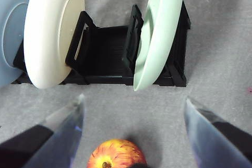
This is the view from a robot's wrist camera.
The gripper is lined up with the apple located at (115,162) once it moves 2.3 centimetres to the left and 14.3 centimetres down.
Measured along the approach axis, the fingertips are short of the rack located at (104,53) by 30.5 centimetres.
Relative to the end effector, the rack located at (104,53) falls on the left.
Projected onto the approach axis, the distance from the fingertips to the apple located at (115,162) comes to 10.0 centimetres.
